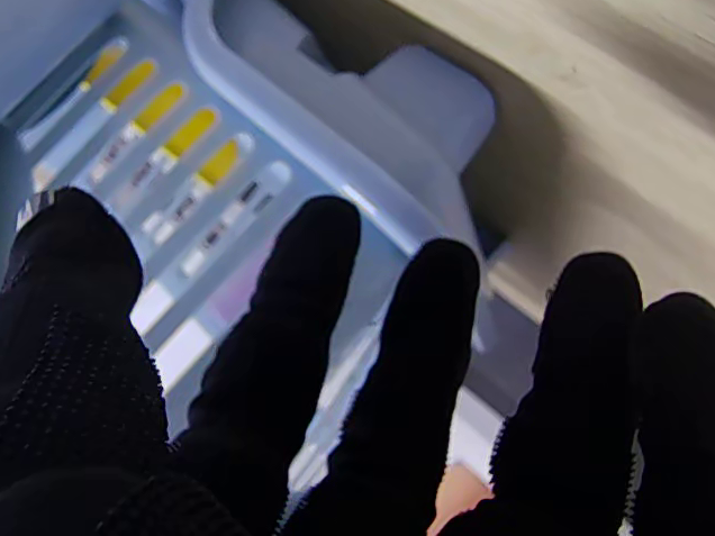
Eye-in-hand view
distance from the point at (612, 125) to the basket near (224, 41) is roughly 14.3 cm
The point at (125, 98) lies at roughly 24.4 cm from the camera.
The basket near (224, 41) is at a depth of 23.2 cm.
The direct distance between the point at (655, 56) and the point at (125, 98) works out to 19.2 cm.
